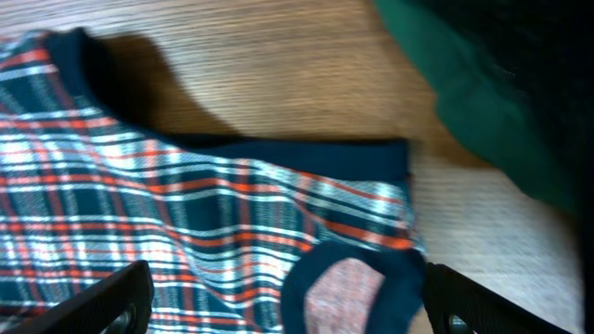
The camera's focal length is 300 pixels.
The depth of the spot at pixel (306, 37) is 0.153 meters.
A string stretched from the spot at pixel (233, 242) to the spot at pixel (29, 259) would measure 0.164 meters.
The camera's distance to the spot at pixel (29, 259) comes out to 0.218 meters.
As for the spot at pixel (543, 99) and the spot at pixel (233, 242), the farther away is the spot at pixel (233, 242).
Seen from the camera, the spot at pixel (442, 280) lies at a depth of 0.084 meters.
The camera depth at the spot at pixel (506, 193) is 0.159 meters.
